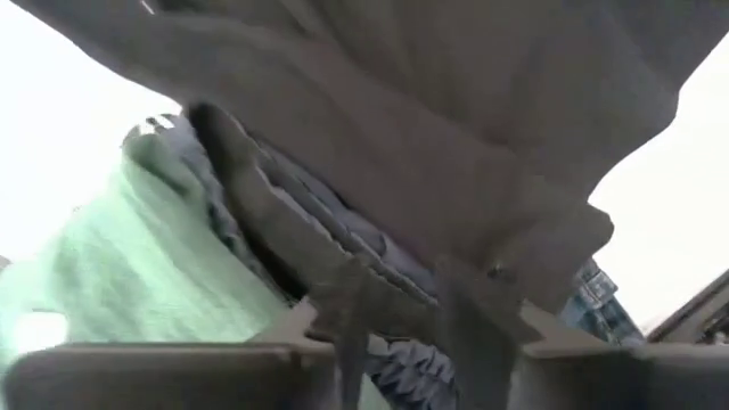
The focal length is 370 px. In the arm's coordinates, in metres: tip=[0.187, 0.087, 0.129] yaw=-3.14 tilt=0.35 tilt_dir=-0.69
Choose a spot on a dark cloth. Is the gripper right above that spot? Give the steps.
Dark cloth: pixel (433, 126)
Spot straight below the gripper: (436, 215)
Offset right in the image ≈ -0.003 m
Offset up in the image ≈ 0.049 m
Image right, in the arm's axes = (cos(yaw), sin(yaw)) = (cos(-3.14), sin(-3.14)) = (-1.000, -0.002)
Image up, in the arm's axes = (-sin(yaw), cos(yaw)) = (0.002, -1.000)
Move = offset right × image right + offset up × image up = -0.003 × (-1.000, -0.002) + 0.049 × (0.002, -1.000) = (0.003, -0.049) m
Target = tip + move = (0.187, 0.087) + (0.003, -0.049) = (0.190, 0.038) m
Length of the move = √(0.003² + (-0.049)²) = 0.049 m
Lined up (within 0.02 m)? 0.049 ≥ 0.02, so no
